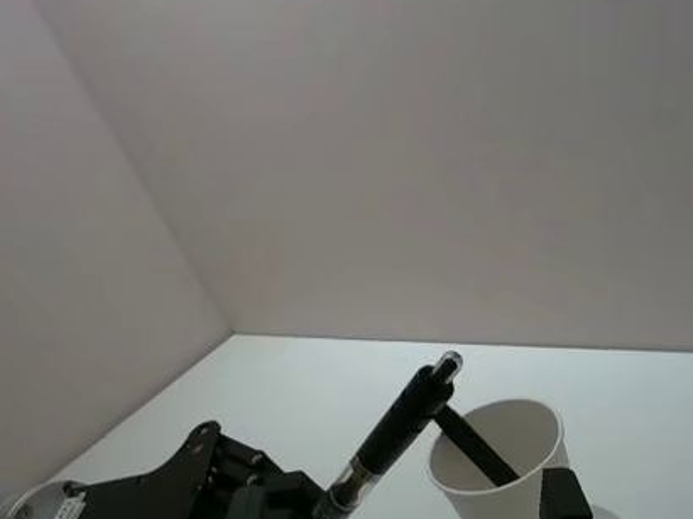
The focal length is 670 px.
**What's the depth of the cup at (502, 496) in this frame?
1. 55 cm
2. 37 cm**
2.

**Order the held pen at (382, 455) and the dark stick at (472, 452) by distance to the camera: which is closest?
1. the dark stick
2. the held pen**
2.

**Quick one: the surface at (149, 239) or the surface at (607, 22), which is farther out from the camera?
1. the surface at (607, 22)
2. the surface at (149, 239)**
2.

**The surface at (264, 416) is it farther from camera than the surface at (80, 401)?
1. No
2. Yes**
1.

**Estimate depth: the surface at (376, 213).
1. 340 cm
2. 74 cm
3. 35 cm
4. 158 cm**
2.

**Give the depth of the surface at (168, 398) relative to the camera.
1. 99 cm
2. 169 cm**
1.

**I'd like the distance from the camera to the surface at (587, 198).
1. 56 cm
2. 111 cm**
1.

